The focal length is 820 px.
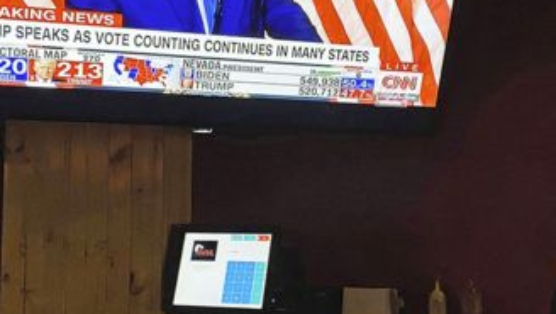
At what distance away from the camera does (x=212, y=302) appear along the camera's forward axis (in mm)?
2903

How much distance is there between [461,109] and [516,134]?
239mm

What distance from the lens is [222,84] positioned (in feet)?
9.26

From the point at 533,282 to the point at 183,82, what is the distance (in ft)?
5.00

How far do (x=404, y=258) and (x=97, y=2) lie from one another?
1.55 meters

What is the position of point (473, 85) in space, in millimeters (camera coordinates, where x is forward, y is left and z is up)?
(3253, -786, 285)

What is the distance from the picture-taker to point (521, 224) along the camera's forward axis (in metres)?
3.15

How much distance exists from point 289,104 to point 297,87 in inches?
2.6

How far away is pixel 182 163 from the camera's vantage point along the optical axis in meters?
3.39

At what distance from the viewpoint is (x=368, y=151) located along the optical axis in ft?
11.1

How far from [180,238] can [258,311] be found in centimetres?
41

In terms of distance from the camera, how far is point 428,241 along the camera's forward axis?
3274 mm

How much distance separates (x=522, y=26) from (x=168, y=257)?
163cm

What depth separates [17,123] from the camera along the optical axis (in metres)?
3.20

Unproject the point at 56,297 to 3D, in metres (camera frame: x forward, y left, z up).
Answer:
(3.21, 0.84, -0.53)

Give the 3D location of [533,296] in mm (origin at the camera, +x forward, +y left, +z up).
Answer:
(3114, -974, -531)

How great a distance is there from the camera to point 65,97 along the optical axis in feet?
8.93

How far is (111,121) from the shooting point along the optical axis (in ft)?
9.10
